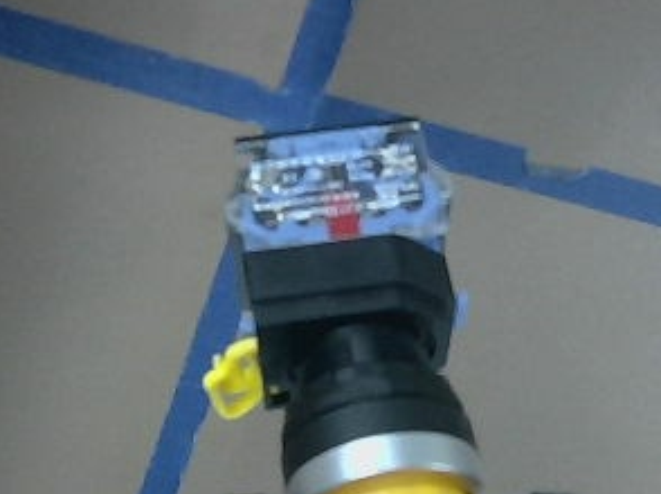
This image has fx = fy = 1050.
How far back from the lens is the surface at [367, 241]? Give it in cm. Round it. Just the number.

16

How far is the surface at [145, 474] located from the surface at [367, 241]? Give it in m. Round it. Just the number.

0.13

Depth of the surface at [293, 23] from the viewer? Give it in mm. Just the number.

200

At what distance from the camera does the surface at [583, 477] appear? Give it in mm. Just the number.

284

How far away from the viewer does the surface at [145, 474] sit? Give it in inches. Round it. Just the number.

10

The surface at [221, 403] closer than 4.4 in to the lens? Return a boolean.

false

